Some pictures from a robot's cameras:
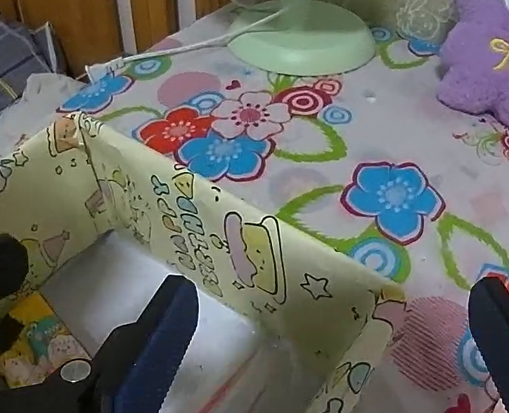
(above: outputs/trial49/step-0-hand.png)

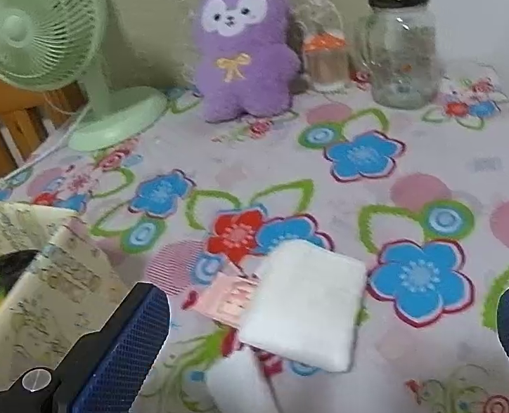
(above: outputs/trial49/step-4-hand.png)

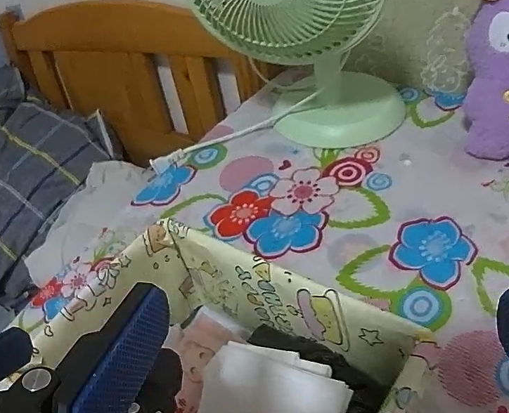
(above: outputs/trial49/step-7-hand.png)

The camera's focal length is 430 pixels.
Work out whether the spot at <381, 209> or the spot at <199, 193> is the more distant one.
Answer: the spot at <199, 193>
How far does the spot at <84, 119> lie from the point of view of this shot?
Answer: approx. 103.7 centimeters
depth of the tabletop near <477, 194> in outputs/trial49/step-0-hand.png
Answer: approx. 31.3 centimeters
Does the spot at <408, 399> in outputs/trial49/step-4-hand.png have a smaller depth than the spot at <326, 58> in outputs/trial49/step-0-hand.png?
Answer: yes
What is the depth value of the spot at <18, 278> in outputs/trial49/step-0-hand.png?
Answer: approx. 12.2 centimeters
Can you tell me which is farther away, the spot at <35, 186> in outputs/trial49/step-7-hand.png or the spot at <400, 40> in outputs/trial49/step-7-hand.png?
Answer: the spot at <35, 186> in outputs/trial49/step-7-hand.png
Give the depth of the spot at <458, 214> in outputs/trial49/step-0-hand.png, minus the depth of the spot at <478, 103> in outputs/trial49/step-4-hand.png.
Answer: -16.5 centimeters
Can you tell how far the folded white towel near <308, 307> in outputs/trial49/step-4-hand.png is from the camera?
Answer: approx. 27.0 centimeters
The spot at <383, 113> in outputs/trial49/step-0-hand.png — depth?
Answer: approx. 38.4 centimeters
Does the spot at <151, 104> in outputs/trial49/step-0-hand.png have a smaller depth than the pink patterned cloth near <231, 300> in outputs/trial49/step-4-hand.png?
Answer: no
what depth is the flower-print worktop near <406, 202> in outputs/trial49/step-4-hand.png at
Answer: approx. 36.6 centimeters
